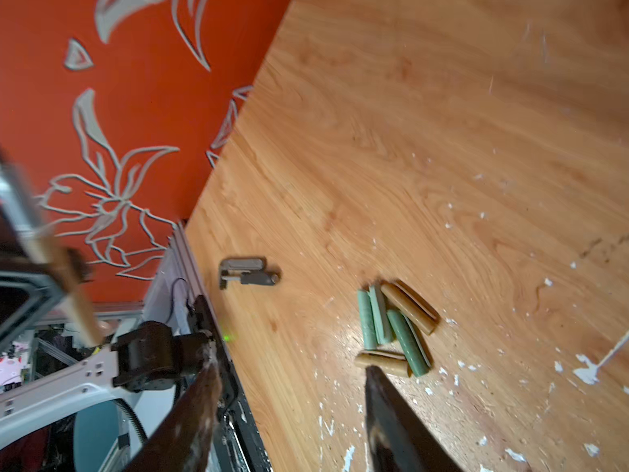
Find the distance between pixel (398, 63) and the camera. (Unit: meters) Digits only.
0.318
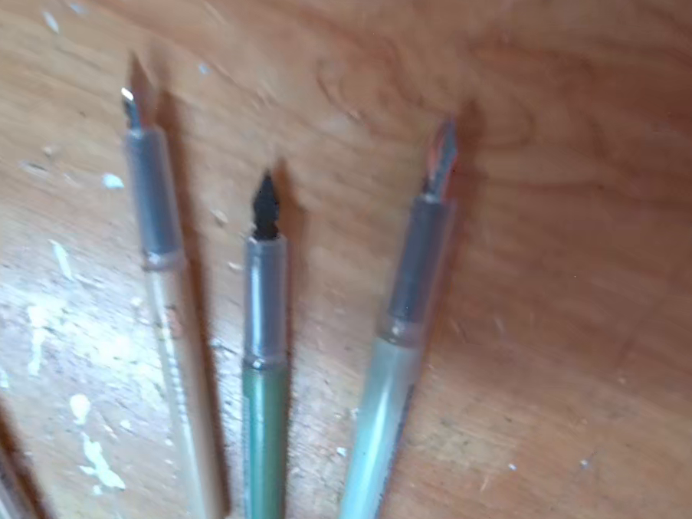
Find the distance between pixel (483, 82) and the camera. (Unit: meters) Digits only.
0.119
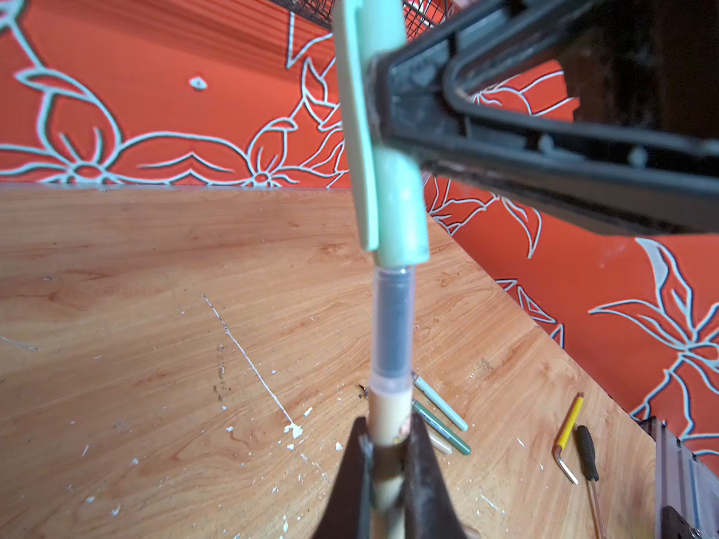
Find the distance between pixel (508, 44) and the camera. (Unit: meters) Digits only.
0.058
